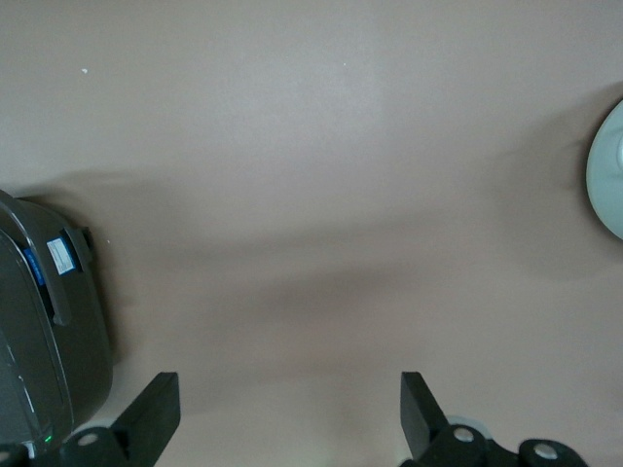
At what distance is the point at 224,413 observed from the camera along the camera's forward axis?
64.1 cm

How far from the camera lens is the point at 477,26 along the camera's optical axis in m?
0.510

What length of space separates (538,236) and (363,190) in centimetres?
27.8

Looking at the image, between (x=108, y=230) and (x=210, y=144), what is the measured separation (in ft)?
0.685

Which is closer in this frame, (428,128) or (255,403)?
(428,128)

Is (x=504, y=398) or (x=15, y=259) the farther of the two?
(x=504, y=398)

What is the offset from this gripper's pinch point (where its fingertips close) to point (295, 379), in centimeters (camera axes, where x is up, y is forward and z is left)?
(-17.4, 46.1, 2.1)

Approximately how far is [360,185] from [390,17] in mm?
231

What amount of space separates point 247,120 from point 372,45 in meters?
0.201

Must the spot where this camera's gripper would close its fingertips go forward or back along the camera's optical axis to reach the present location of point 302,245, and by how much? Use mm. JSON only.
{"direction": "forward", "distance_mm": 412}

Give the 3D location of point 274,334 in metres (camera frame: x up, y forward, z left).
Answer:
(-0.156, 0.608, 0.065)

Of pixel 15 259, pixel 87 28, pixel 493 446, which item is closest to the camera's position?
pixel 493 446

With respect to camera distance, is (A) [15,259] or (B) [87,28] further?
(B) [87,28]

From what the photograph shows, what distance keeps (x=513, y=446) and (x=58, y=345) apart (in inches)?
28.39

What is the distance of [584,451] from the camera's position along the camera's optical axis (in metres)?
0.648

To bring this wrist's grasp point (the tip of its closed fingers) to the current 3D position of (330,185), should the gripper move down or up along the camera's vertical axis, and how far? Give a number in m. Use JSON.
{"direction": "up", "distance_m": 0.139}

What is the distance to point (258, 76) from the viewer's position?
1.728 feet

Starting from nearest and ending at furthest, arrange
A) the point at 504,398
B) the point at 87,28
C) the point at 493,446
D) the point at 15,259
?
1. the point at 493,446
2. the point at 15,259
3. the point at 87,28
4. the point at 504,398

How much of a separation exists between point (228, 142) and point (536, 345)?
582 millimetres

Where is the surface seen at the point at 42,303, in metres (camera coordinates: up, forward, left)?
(-0.078, 0.444, 0.323)

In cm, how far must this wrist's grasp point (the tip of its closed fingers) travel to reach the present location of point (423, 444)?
6.4

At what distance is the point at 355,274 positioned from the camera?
586mm

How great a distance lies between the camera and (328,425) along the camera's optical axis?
64.3cm

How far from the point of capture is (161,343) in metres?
0.615

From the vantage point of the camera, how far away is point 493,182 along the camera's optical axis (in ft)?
1.815

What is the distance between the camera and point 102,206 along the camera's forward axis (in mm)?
568

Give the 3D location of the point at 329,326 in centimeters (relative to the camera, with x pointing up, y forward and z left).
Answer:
(-14.2, 60.4, -2.4)
